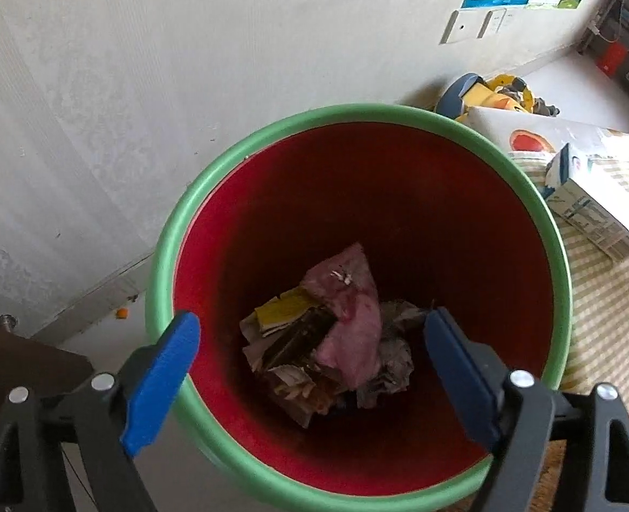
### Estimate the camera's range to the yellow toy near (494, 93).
about 67.6 centimeters

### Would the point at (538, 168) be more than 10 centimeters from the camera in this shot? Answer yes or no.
yes

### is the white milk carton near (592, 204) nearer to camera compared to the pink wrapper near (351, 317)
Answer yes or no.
yes

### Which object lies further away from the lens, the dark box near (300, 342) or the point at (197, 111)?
the point at (197, 111)

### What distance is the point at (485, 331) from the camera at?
about 23.3 centimeters

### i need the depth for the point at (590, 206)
about 19.7 centimeters

